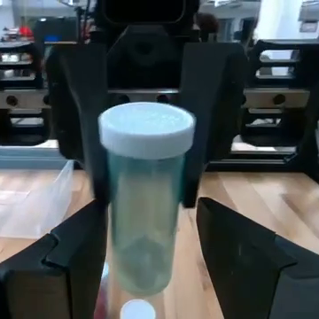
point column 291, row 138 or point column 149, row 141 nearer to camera point column 149, row 141
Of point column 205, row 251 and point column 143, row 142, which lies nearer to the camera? point column 143, row 142
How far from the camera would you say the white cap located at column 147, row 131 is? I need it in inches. 3.2
